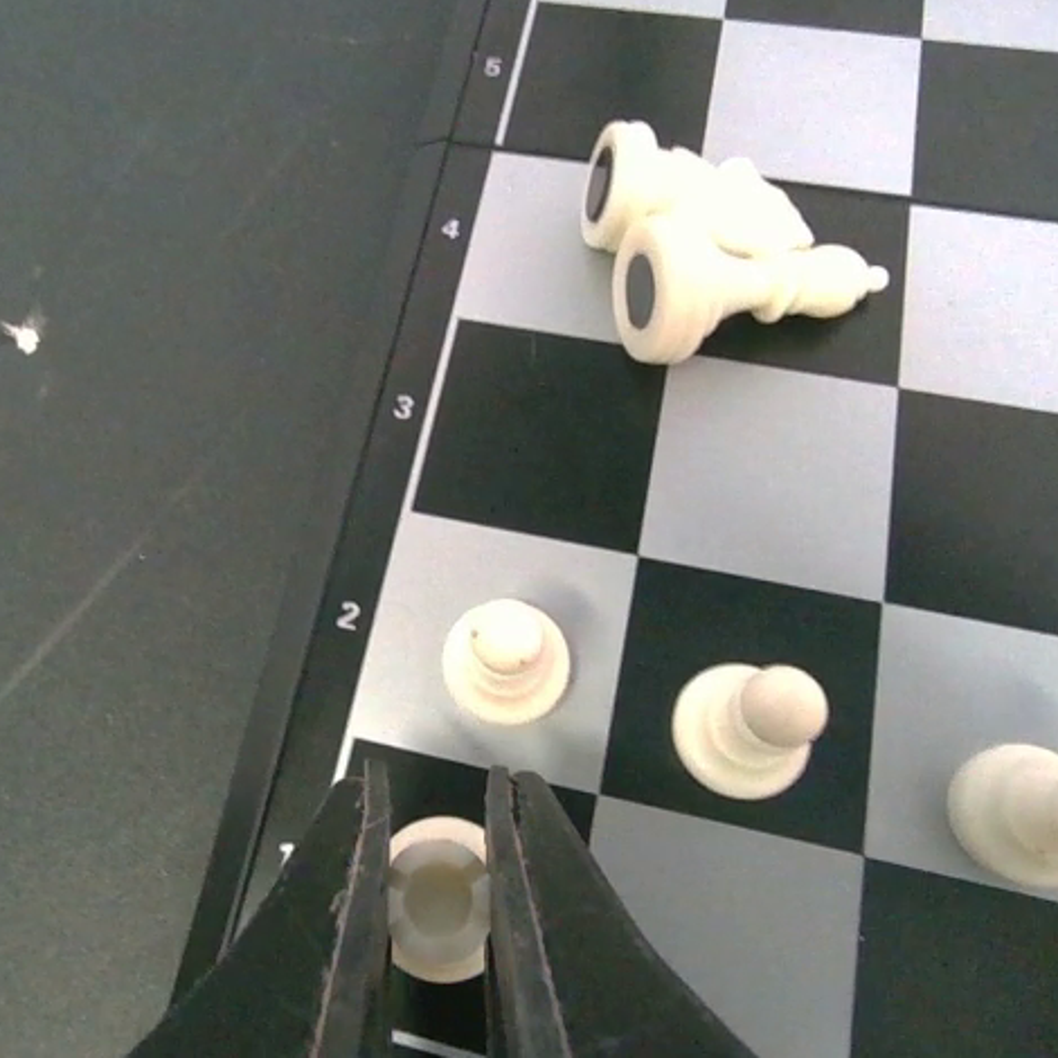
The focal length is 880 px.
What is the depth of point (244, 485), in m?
0.144
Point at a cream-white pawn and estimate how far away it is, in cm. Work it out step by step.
Location: (1041, 820)
Edges: (1043, 748), (1043, 888)
Apparent size = 888 - 748 = 140 px
Physical size ~ 1.6 cm
Distance from the camera = focal length * physical size / apparent size = 880 * 1.6 / 140 = 10.1 cm
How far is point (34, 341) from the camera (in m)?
0.157
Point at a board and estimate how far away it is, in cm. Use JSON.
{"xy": [881, 496], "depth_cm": 11.8}
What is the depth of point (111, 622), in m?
0.138
